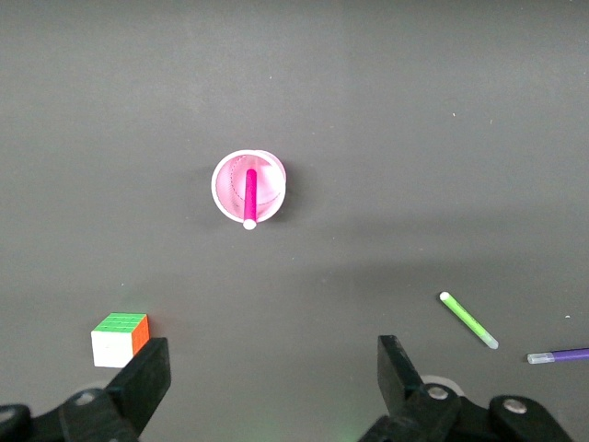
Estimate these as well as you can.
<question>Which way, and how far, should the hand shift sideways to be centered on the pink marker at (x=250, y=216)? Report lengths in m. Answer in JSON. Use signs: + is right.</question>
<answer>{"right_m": -0.046}</answer>
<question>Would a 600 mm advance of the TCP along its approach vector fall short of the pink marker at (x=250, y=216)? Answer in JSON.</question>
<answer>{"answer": false}</answer>
